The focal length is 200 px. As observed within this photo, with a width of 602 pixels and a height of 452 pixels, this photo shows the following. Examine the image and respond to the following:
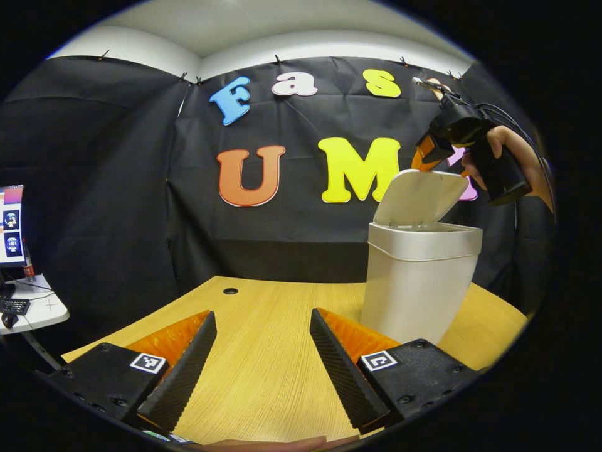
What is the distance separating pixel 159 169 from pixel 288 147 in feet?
1.921

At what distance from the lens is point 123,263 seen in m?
0.537

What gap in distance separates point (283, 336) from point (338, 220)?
1.637 feet

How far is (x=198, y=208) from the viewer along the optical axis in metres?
0.753

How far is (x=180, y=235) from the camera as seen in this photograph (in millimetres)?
756

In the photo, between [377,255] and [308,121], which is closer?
[377,255]

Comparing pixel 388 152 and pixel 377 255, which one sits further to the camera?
pixel 388 152

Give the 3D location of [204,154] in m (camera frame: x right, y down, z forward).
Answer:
(-0.412, -0.369, 0.762)

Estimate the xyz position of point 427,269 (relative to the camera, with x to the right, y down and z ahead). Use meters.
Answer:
(0.192, 0.069, 0.250)

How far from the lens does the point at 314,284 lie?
74.5 cm

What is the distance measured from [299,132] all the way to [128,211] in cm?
79.5

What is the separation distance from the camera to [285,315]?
48.7 centimetres

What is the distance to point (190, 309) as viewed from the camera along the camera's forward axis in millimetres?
456

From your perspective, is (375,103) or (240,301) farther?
(375,103)

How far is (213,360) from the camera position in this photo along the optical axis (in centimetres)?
27.3

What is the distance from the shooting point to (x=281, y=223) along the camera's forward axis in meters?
0.755

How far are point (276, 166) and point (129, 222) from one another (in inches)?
25.77
